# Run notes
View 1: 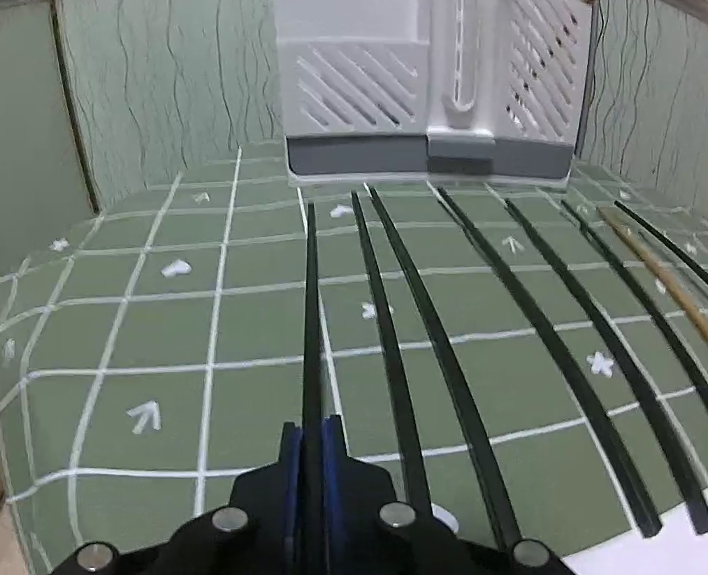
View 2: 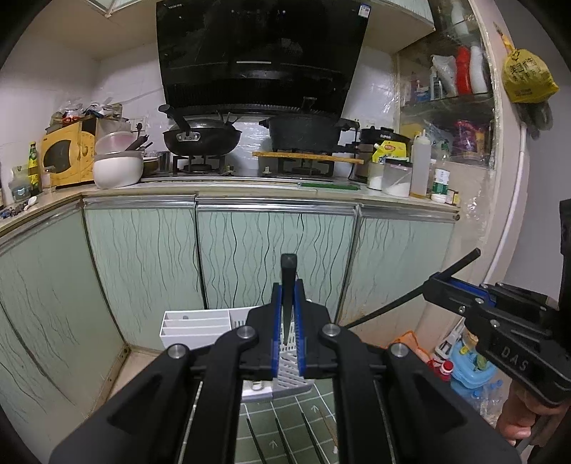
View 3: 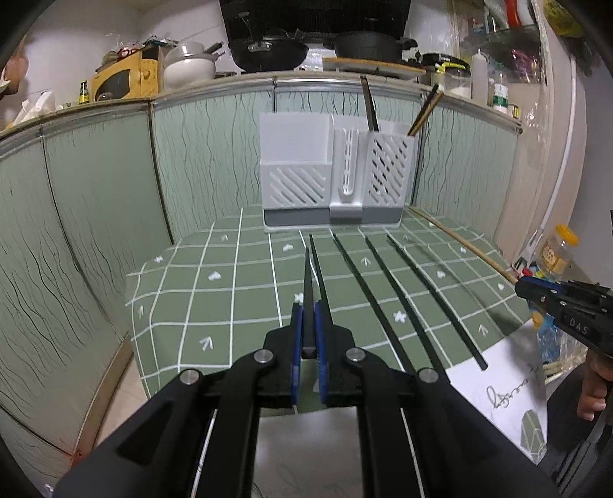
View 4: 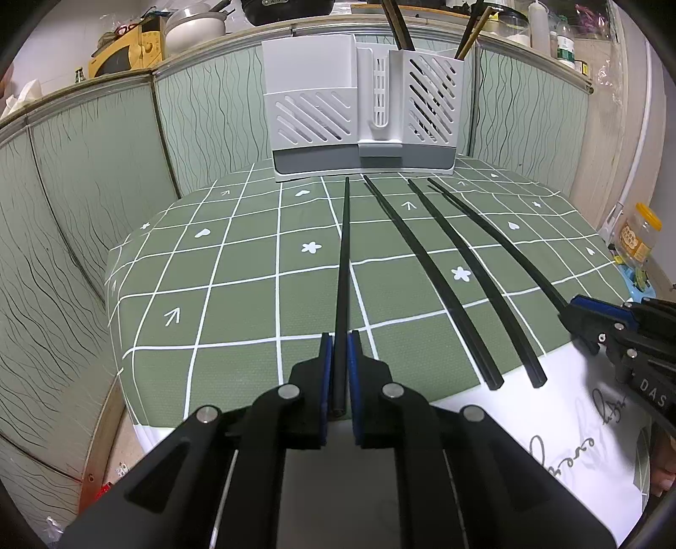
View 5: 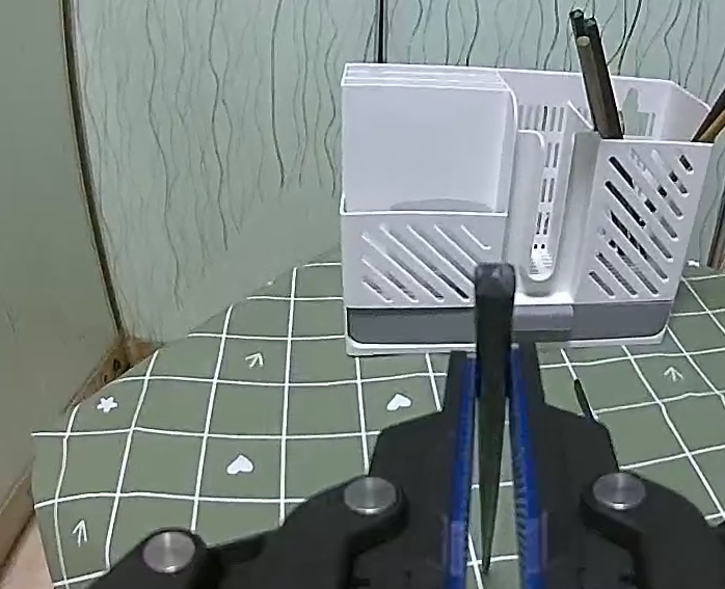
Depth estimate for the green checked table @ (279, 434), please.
0.387 metres
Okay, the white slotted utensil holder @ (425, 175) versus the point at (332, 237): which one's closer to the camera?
the white slotted utensil holder @ (425, 175)
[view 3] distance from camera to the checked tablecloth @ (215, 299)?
0.243 metres
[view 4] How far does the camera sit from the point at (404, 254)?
0.179 metres
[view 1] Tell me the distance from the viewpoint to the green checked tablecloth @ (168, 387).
0.153 metres
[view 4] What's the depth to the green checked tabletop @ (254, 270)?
0.174 metres
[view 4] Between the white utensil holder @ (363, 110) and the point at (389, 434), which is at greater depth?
the white utensil holder @ (363, 110)
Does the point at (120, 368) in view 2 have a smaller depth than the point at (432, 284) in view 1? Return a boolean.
false
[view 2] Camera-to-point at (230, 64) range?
0.724 metres
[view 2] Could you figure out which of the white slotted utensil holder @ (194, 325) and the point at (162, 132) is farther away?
the point at (162, 132)
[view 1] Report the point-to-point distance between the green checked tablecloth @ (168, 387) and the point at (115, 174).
0.742 metres
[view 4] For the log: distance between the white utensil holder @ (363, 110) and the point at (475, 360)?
0.277 metres
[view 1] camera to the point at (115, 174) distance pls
0.727 metres
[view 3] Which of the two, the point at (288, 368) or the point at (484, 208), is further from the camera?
the point at (484, 208)
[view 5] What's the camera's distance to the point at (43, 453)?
0.372 metres
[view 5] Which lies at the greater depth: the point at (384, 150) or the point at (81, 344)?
the point at (81, 344)
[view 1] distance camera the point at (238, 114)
0.661 metres
